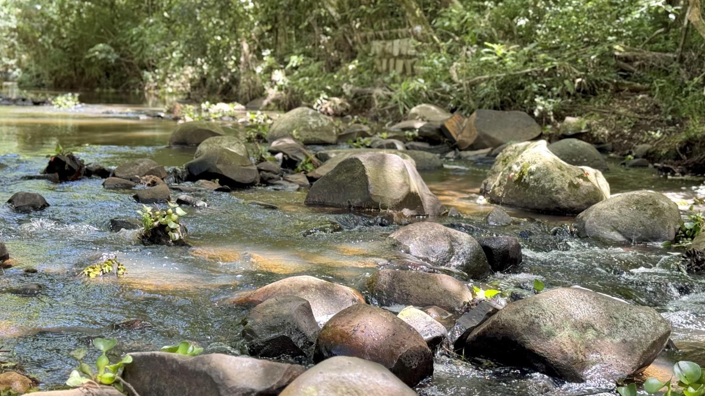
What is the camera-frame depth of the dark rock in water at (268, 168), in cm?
819.5
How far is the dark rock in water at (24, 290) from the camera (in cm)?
391.0
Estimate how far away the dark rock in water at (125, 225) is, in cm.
544.5
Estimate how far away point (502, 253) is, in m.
4.797
